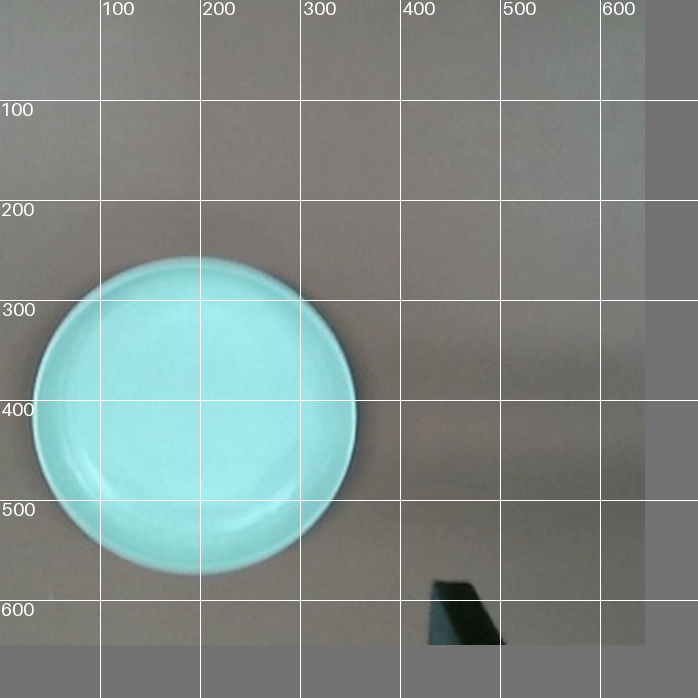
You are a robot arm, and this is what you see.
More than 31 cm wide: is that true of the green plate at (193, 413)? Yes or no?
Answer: no
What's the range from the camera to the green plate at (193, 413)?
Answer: 52.3 cm
